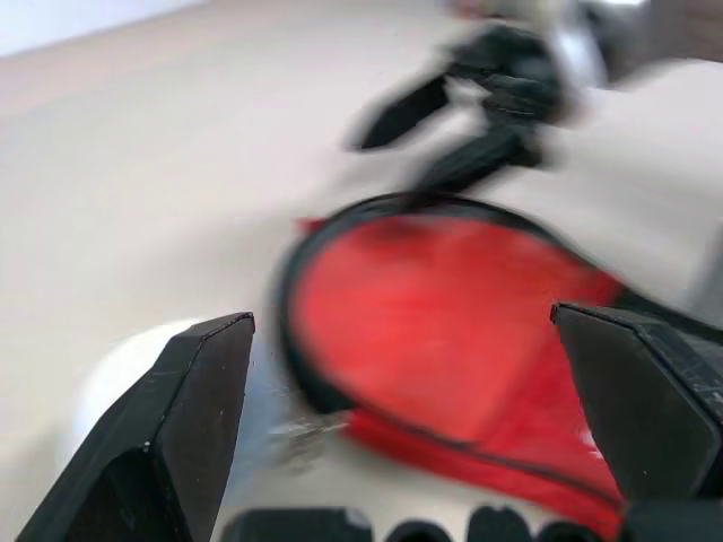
**Question:** 0.13 m: is the spot at pixel [394, 444] farther than that from the camera?
A) No
B) Yes
**Answer:** B) Yes

**Question:** Where along the depth axis is the spot at pixel [307, 267], counting from the camera?
A) 0.506 m
B) 0.255 m
C) 0.128 m
**Answer:** B) 0.255 m

**Question:** Find which of the spot at pixel [429, 315] and the spot at pixel [198, 381] lies farther from the camera.
A) the spot at pixel [429, 315]
B) the spot at pixel [198, 381]
**Answer:** A) the spot at pixel [429, 315]

**Question:** Measure the straight-line distance from the spot at pixel [198, 381] to the spot at pixel [394, 444].
A) 0.491 m
B) 0.254 m
C) 0.131 m
D) 0.068 m
**Answer:** C) 0.131 m

**Question:** Can you tell how far the spot at pixel [212, 396] is from the camera?
A) 0.112 m
B) 0.077 m
**Answer:** B) 0.077 m

